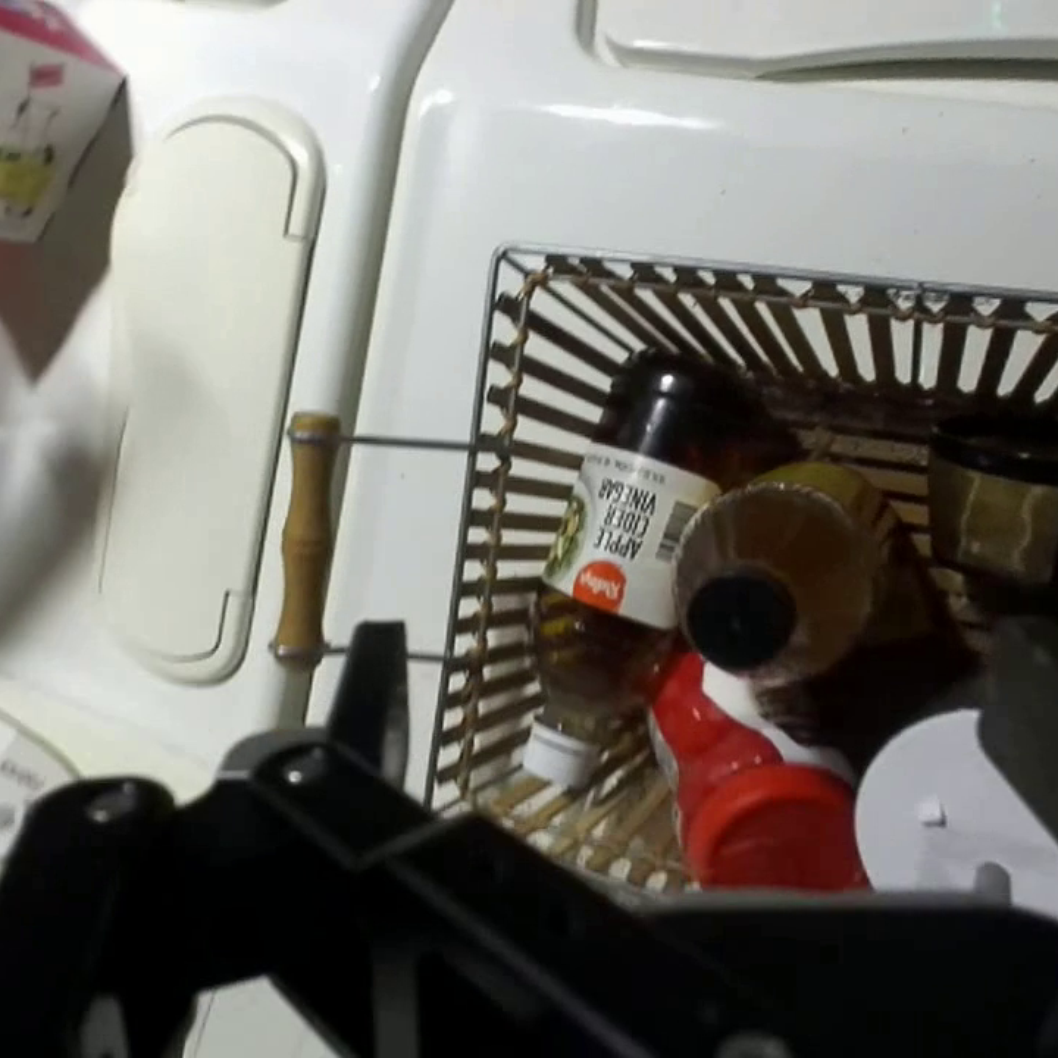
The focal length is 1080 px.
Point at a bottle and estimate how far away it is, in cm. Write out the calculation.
Position in the image: (684, 438)
Endpoints: (545, 696), (725, 371)
Span in pixels = sqrt((725 - 545)**2 + (696 - 371)**2) = 372 px
Actual span ~ 17.0 cm
Depth = focal length * actual span / span in pixels = 1080 * 17.0 / 372 = 49.4 cm
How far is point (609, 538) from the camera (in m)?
0.458
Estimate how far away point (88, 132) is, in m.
0.658
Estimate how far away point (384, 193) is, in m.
0.577
